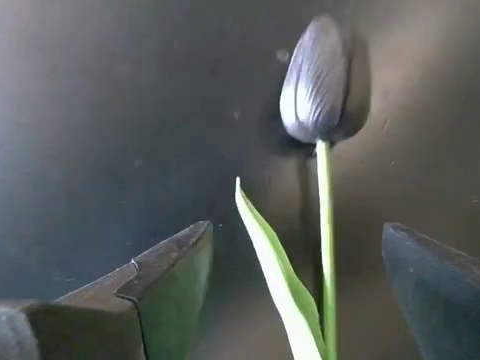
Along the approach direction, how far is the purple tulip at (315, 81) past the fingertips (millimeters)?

Measured along the approach axis, the fingertips are short of the purple tulip at (315, 81) by 17 mm.

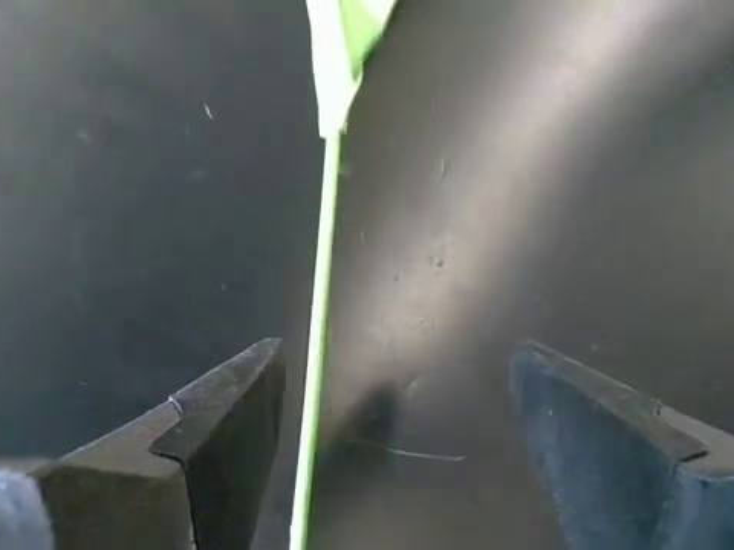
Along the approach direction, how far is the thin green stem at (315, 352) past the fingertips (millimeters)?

Measured along the approach axis, the fingertips are short of the thin green stem at (315, 352) by 35 mm.

